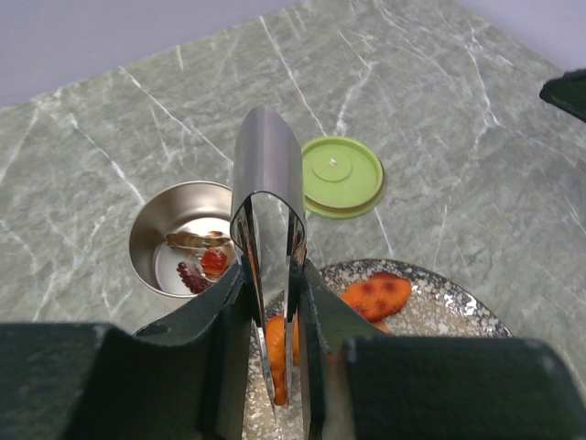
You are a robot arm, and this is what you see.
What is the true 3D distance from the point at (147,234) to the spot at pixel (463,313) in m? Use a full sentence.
A string stretched from the point at (147,234) to the spot at pixel (463,313) would measure 0.309 metres.
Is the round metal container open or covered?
Open, with items inside
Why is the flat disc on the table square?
It isn't square; it's round.
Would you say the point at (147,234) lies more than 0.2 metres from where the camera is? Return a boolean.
true
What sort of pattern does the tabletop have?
It is grey with pale, marble-like veins running across it.
